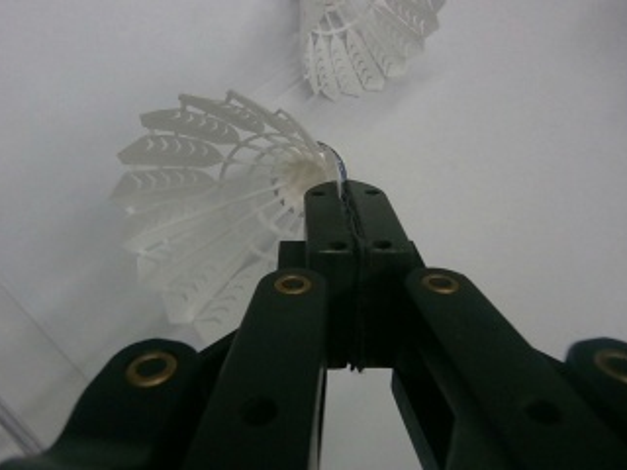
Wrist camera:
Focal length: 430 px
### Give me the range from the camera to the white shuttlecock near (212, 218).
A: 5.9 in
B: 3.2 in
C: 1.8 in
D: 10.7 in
A: 5.9 in

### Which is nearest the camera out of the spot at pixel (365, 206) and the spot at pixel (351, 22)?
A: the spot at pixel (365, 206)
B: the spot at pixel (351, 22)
A: the spot at pixel (365, 206)

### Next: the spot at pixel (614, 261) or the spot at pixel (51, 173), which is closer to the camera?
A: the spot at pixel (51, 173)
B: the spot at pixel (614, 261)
A: the spot at pixel (51, 173)

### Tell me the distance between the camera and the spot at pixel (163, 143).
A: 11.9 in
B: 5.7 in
B: 5.7 in

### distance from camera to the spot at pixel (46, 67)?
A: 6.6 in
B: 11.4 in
A: 6.6 in

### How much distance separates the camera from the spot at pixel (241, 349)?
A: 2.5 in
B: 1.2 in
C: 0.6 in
A: 2.5 in

